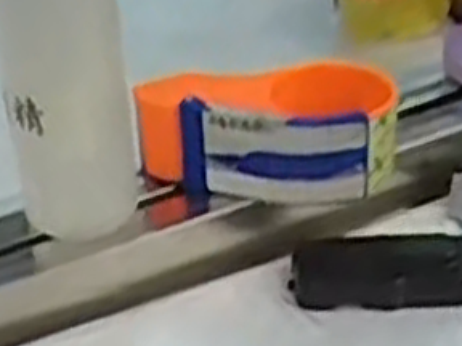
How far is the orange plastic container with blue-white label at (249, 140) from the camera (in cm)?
71.2
